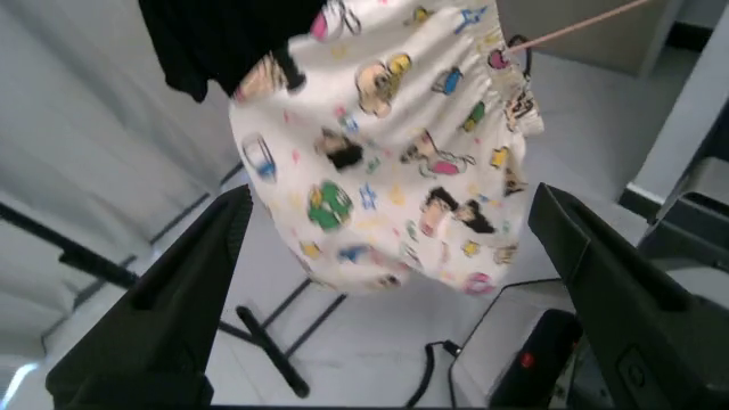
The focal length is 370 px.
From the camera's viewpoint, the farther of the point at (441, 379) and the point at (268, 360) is the point at (268, 360).
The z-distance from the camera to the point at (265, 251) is 1.5 metres.
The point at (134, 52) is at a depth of 1.2 metres.
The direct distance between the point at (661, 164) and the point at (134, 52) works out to 1.6 metres.
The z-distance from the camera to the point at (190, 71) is 0.8 metres.
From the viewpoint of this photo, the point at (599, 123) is 1.3 metres away.
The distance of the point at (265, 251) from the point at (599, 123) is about 1.3 metres.
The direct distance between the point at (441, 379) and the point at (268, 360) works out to 0.6 metres.
